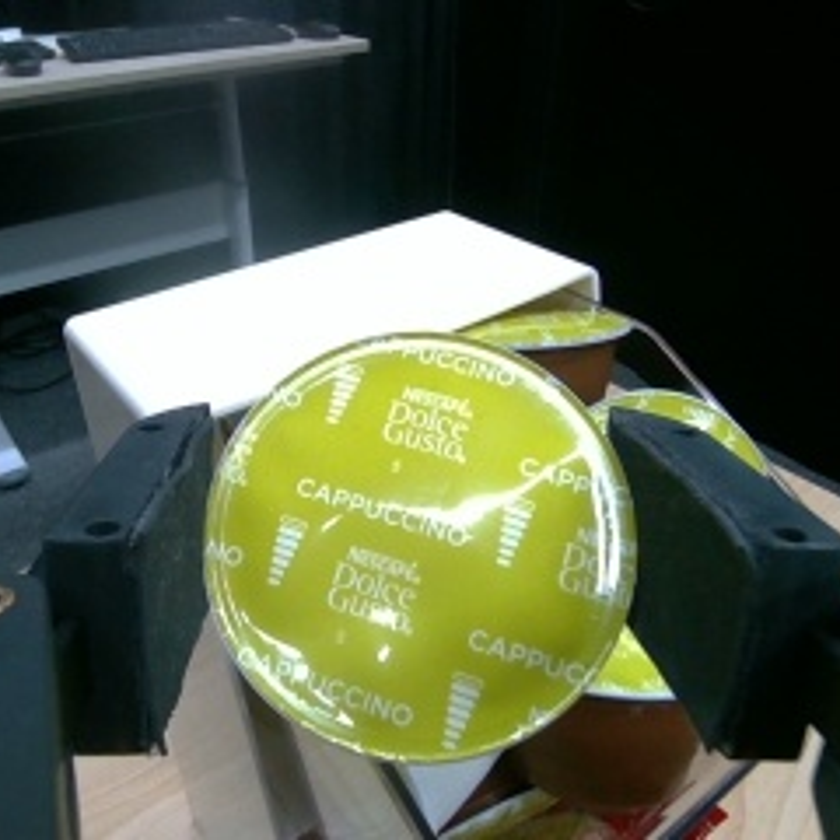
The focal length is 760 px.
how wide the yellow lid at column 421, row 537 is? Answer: Around 4.9 centimetres
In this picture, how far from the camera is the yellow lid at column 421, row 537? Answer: Around 8.6 centimetres
